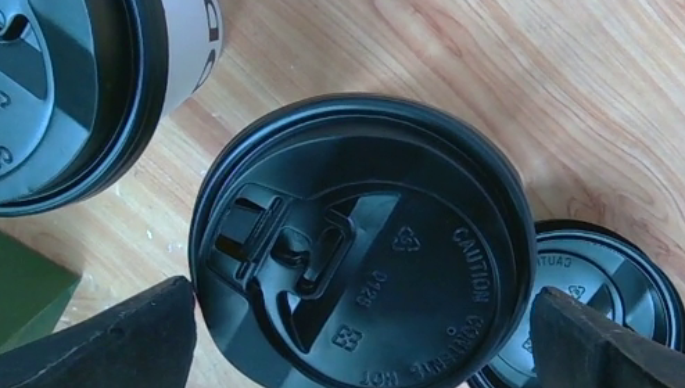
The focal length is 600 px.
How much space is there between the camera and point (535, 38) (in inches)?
9.39

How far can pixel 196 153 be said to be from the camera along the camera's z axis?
0.265 meters

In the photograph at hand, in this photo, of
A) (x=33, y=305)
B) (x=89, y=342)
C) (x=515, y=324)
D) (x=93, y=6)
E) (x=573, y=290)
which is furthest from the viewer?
(x=33, y=305)

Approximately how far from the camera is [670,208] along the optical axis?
25.3 centimetres

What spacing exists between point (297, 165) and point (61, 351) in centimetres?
6.3

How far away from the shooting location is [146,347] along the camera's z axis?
0.393 feet

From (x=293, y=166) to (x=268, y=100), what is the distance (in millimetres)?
121

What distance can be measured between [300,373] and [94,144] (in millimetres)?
76

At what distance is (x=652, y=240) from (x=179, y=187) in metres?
0.213

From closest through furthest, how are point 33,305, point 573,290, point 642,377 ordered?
point 642,377 → point 573,290 → point 33,305

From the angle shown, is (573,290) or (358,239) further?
(573,290)

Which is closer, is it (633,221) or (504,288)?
(504,288)

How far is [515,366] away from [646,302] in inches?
2.44

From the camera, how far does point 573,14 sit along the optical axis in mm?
234

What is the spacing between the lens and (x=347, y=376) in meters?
0.155

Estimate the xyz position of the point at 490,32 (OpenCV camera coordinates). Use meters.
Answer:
(0.060, -0.065, 0.240)

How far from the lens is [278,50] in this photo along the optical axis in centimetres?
25.0

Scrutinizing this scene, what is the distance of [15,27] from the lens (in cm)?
13.8

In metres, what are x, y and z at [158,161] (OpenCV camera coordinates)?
(-0.080, -0.014, 0.268)

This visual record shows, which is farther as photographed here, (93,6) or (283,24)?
(283,24)

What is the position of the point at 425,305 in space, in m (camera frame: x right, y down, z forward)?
(0.021, 0.028, 0.147)

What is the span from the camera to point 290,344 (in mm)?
154

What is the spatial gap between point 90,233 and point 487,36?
0.644 ft
